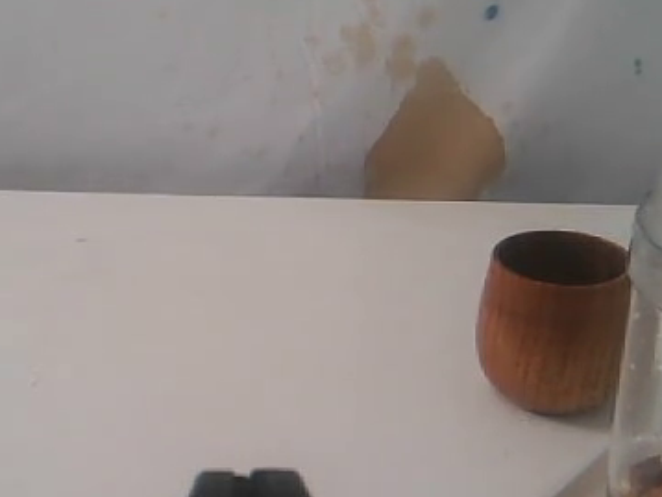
the spot at (566,126) z-depth ... 74 cm
the spot at (470,272) → the spot at (566,126) length ... 19 cm
sensor-to-spot at (465,424) distance ... 46 cm
the spot at (470,272) distance to camera ... 62 cm
the spot at (296,235) depth from viewpoint ... 67 cm
the spot at (622,130) z-depth ... 74 cm
sensor-to-spot at (87,126) distance ... 73 cm
range the spot at (296,235) to the spot at (444,383) ... 21 cm
